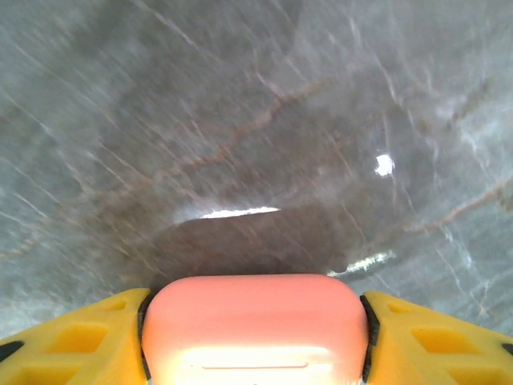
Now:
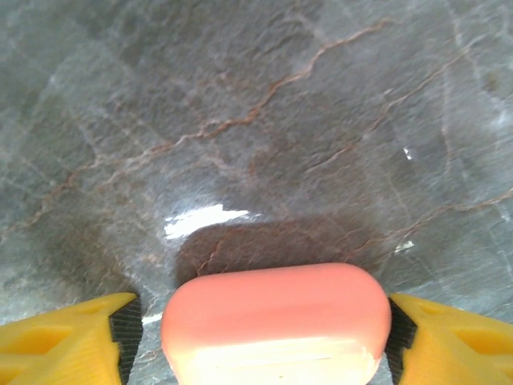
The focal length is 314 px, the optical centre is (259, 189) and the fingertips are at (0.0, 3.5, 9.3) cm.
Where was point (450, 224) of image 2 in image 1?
[402, 244]
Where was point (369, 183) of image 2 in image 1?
[327, 210]
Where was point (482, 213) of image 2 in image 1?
[428, 234]
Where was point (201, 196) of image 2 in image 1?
[178, 222]
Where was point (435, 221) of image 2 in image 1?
[388, 242]
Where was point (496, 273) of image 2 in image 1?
[447, 286]
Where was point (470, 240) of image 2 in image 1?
[420, 257]
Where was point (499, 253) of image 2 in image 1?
[448, 268]
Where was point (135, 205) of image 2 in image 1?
[120, 233]
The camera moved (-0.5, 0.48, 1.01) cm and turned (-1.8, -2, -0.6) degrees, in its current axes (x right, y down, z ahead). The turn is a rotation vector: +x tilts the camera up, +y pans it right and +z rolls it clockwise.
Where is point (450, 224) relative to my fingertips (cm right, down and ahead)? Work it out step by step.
Match in image 1: (402, 244)
Lens distortion: small
With the camera's turn undone = (402, 244) rotated by (1.8, 2, 0.6) degrees = (414, 236)
Disparity in x = 414 − 450 = -36 px
Pixels from centre = 414 − 259 = 155 px
Depth = (focal length × move right − pixels from centre × move ahead) ÷ disparity = (314 × (-0.5) − 155 × 1.01) ÷ (-36) = (-157 − 156.55) ÷ (-36) = -313.55 ÷ (-36) = 8.7 cm
Right of the camera = (x − centre x) × depth ÷ focal length = (450 − 259) × 8.7 ÷ 314 = 5.3 cm
Down from the camera = (y − centre y) × depth ÷ focal length = (224 − 189) × 8.7 ÷ 314 = 1.0 cm
From the fingertips = (right, down, depth) − fingertips = (5.3, 1.0, 8.7) − (0.0, 3.5, 9.3) = (5.3, -2.5, -0.6) cm
Between the fingers? no
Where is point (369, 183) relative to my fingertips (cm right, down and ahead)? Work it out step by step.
Match in image 1: (327, 210)
Lens distortion: small
With the camera's turn undone = (327, 210) rotated by (1.8, 2, 0.6) degrees = (338, 201)
Disparity in x = 338 − 369 = -31 px
Pixels from centre = 338 − 259 = 79 px
Depth = (focal length × move right − pixels from centre × move ahead) ÷ disparity = (314 × (-0.5) − 79 × 1.01) ÷ (-31) = (-157 − 79.79) ÷ (-31) = -236.79 ÷ (-31) = 7.6 cm
Right of the camera = (x − centre x) × depth ÷ focal length = (369 − 259) × 7.6 ÷ 314 = 2.7 cm
Down from the camera = (y − centre y) × depth ÷ focal length = (183 − 189) × 7.6 ÷ 314 = -0.1 cm
From the fingertips = (right, down, depth) − fingertips = (2.7, -0.1, 7.6) − (0.0, 3.5, 9.3) = (2.7, -3.6, -1.7) cm
Between the fingers? no
